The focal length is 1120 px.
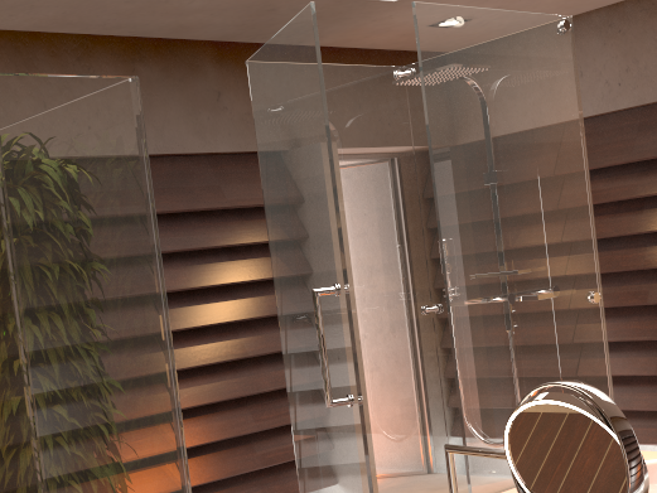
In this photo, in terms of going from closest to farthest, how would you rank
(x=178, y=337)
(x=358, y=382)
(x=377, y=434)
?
1. (x=358, y=382)
2. (x=377, y=434)
3. (x=178, y=337)

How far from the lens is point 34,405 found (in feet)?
7.10

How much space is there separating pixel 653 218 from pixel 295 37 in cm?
286

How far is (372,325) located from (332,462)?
952 millimetres

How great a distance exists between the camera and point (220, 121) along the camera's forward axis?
18.8 feet

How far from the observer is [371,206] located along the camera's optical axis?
486 centimetres

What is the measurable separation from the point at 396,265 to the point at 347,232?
318 mm

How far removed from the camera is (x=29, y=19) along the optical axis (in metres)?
4.57

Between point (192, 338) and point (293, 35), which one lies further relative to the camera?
point (192, 338)

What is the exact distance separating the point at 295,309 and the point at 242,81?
2013mm

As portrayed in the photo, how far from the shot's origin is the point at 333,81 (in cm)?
478

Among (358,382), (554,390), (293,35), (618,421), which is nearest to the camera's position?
(618,421)

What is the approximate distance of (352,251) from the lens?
187 inches

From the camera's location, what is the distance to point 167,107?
5511 millimetres

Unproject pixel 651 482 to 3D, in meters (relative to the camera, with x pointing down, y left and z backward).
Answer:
(0.87, -1.19, -4.13)

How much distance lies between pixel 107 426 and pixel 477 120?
2143mm

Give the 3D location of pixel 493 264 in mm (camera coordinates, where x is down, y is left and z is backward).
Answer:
(64, -582, -3984)

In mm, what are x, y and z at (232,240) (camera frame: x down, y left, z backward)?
(-31, 483, -5620)

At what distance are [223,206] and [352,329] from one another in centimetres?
211

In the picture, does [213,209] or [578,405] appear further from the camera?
[213,209]

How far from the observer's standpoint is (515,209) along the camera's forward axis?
4.10 meters

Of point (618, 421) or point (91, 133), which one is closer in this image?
point (618, 421)

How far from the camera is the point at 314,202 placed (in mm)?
3829
